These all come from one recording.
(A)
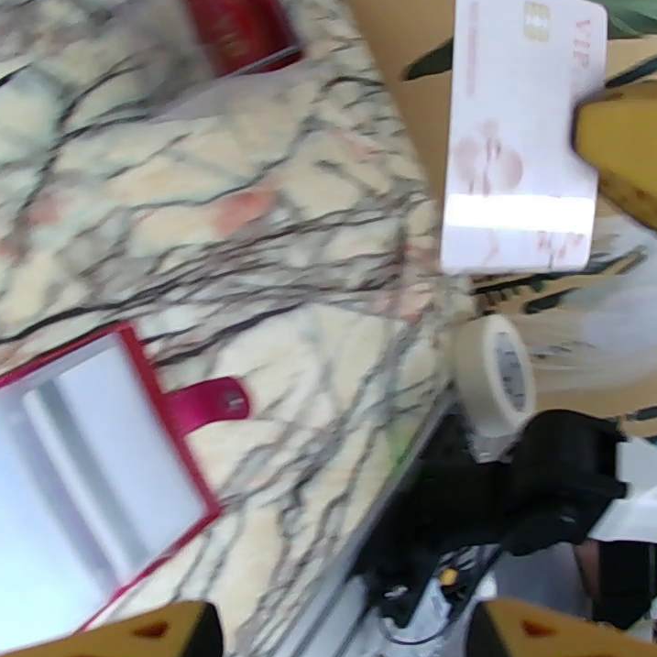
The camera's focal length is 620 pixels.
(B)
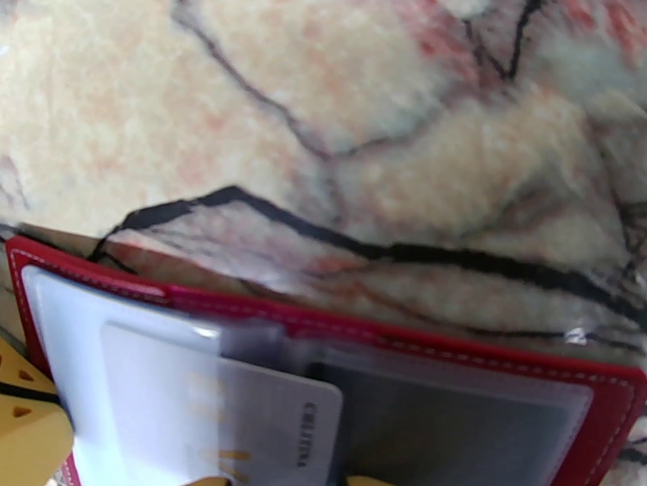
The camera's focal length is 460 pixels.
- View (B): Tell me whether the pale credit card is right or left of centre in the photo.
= left
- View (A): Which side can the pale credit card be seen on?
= right
